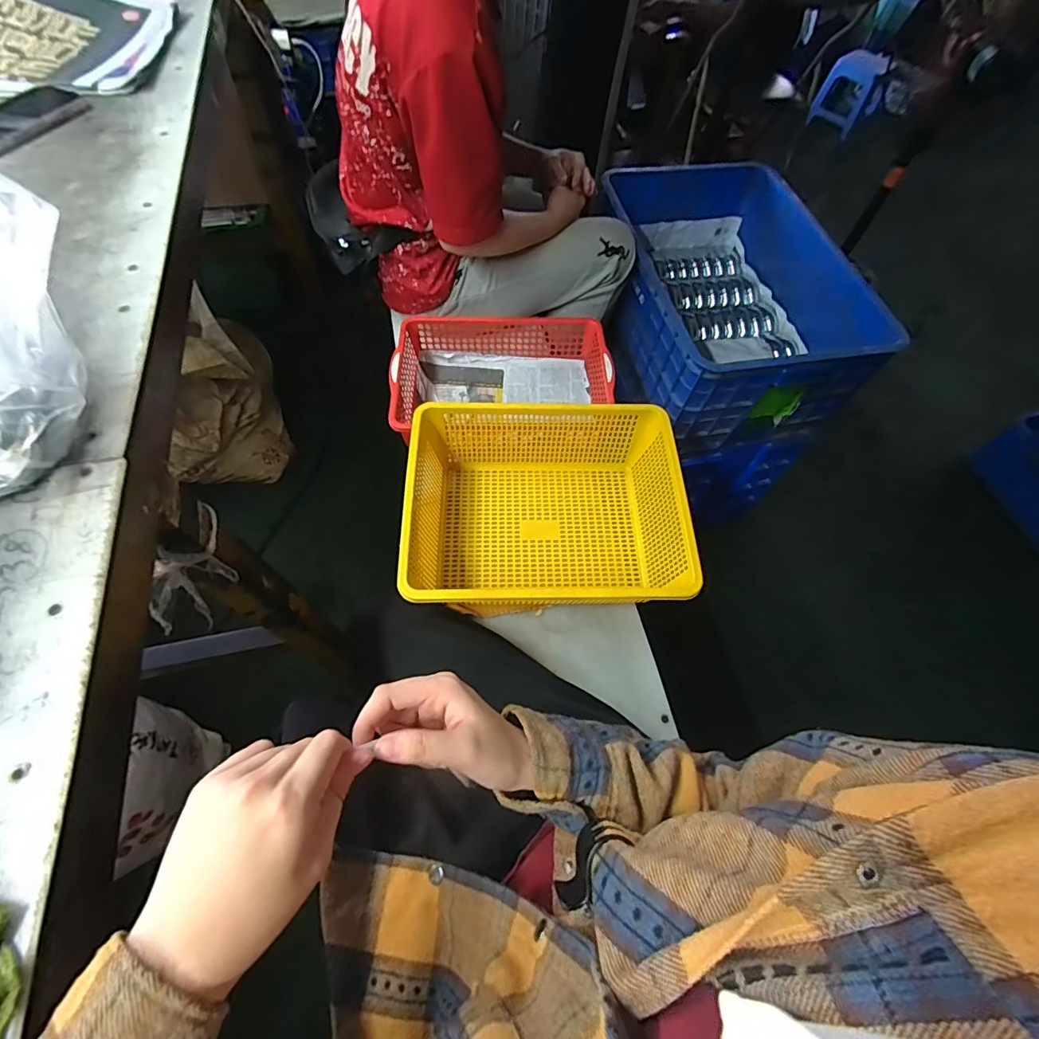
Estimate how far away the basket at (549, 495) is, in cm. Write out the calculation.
Edges: (401, 512), (690, 512)
Physical size ≈ 43.1 cm
Size in pixels = 690 - 401 = 289 px
Focal length ≈ 480 px
Depth = focal length * physical size / size in pixels = 480 * 43.1 / 289 = 71.6 cm
